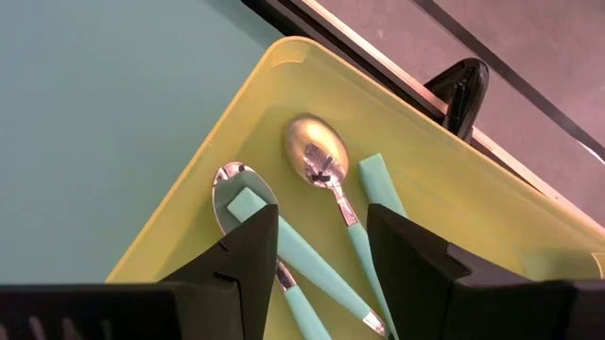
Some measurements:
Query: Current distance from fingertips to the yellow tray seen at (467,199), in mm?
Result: 150 mm
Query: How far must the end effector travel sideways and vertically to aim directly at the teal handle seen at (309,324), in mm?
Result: Left by 5 mm, down by 95 mm
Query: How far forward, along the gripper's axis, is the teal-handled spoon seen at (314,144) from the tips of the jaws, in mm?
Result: 91 mm
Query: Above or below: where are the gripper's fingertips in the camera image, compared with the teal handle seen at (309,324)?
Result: Above
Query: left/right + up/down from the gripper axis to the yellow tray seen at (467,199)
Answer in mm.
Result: Right by 106 mm, down by 39 mm
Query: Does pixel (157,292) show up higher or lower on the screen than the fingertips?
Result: Lower
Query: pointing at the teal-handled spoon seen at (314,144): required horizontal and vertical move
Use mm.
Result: Left by 2 mm, up by 3 mm
